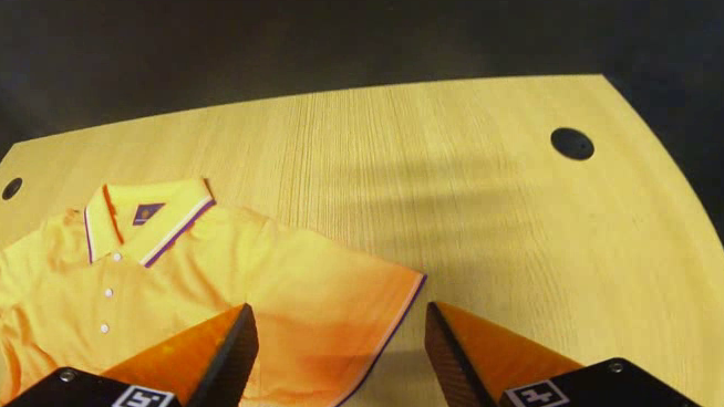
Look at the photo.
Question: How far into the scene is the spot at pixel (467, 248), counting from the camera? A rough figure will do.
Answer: ~28 cm.

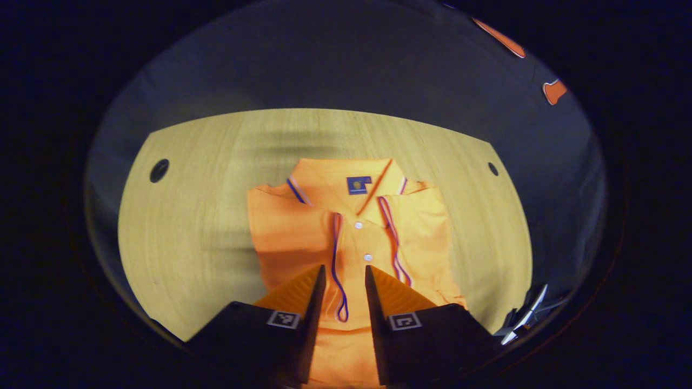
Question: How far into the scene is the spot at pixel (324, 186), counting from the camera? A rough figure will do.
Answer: ~25 cm.

